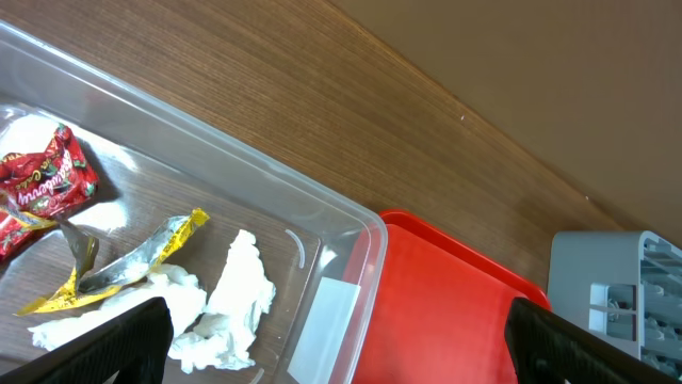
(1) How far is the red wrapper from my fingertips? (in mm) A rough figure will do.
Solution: Roughly 247 mm.
